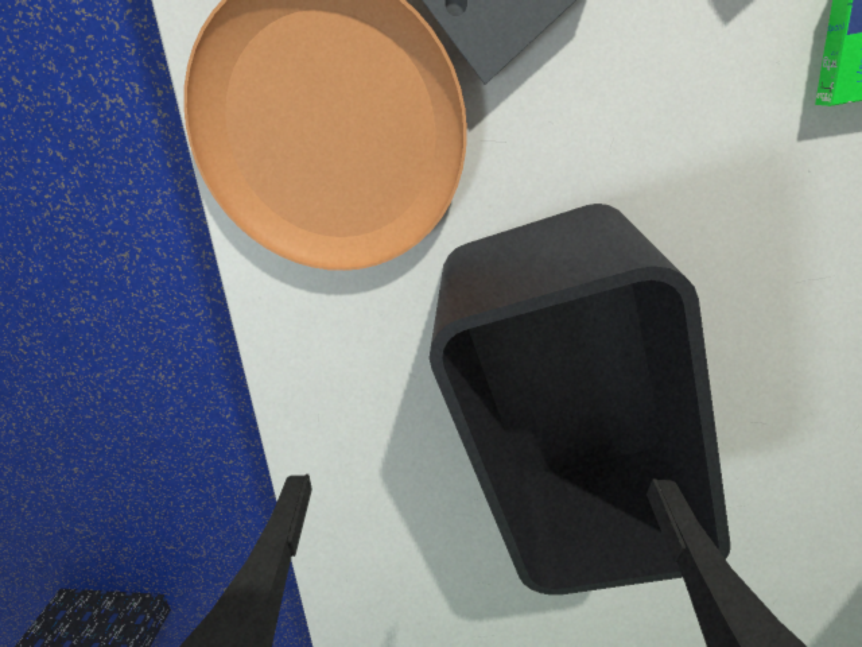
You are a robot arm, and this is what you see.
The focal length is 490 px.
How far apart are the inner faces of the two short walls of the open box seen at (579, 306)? 19.0 cm
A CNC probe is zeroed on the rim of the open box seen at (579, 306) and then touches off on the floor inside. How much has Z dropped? 9.8 cm
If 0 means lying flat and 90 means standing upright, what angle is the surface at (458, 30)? 0 degrees
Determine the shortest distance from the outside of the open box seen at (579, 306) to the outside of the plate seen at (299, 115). 2.2 cm
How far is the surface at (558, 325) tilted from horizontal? 0 degrees
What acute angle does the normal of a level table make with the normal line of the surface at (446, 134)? 28 degrees
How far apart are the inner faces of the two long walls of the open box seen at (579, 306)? 10.9 cm
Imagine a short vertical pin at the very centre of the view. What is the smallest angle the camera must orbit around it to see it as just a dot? 28 degrees
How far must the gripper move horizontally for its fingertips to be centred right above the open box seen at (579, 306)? 12.2 cm
